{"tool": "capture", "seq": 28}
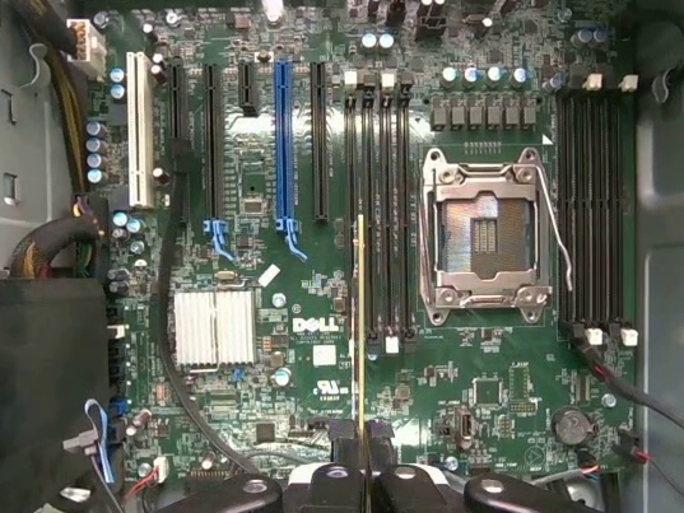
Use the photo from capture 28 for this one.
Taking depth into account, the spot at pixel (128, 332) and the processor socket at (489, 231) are 0.222 m apart.
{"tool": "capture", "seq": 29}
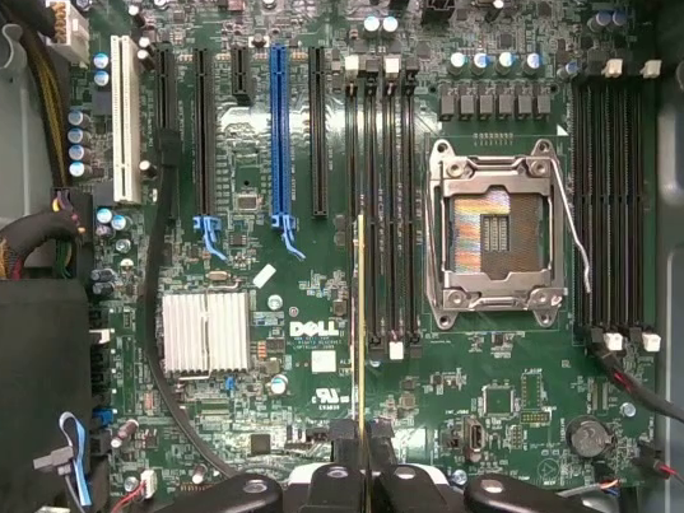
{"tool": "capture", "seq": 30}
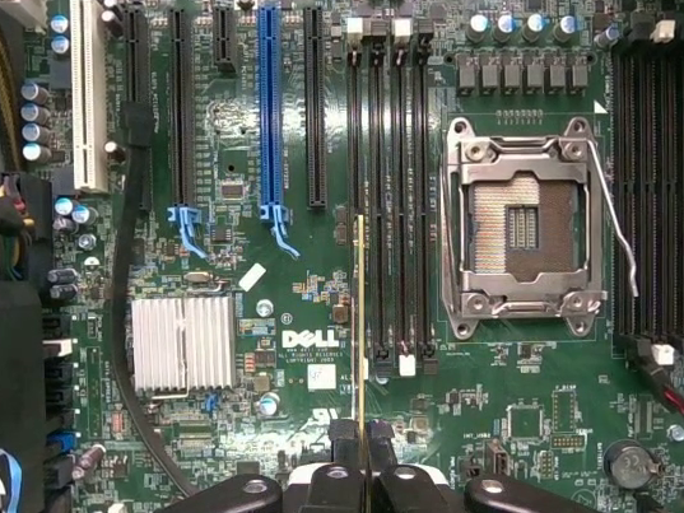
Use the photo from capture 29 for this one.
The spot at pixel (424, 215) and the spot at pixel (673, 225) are 0.134 m apart.
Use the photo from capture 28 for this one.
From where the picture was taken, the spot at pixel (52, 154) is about 0.272 m away.
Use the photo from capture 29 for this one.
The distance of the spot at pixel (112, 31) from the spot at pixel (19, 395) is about 0.197 m.
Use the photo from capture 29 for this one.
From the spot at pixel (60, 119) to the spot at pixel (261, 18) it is 0.121 m.
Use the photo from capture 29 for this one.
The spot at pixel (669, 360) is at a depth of 0.272 m.
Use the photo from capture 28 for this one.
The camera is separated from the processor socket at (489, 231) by 0.296 m.
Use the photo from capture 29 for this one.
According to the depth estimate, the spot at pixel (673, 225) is 0.272 m from the camera.
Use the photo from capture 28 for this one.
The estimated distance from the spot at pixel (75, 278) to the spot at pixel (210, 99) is 0.126 m.
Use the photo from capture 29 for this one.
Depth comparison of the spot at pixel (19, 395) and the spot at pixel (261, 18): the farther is the spot at pixel (261, 18).
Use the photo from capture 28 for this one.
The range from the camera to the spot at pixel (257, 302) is 0.295 m.
